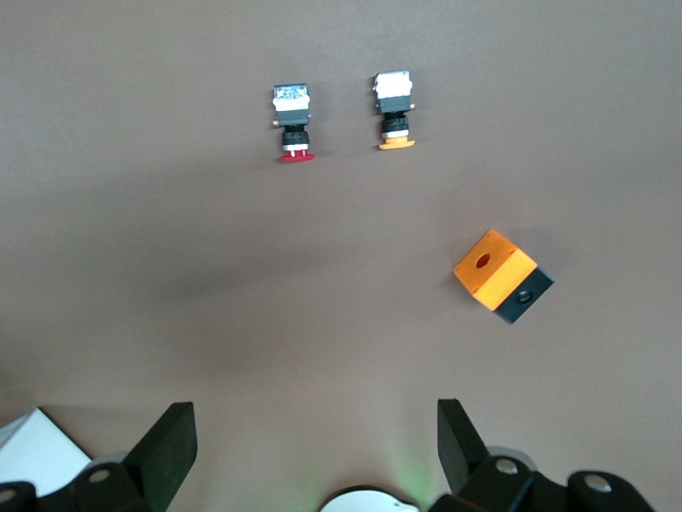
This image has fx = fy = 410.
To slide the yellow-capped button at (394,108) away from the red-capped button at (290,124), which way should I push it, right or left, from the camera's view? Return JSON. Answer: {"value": "right"}
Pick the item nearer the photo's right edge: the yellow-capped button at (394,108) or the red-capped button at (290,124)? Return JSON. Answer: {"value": "the yellow-capped button"}
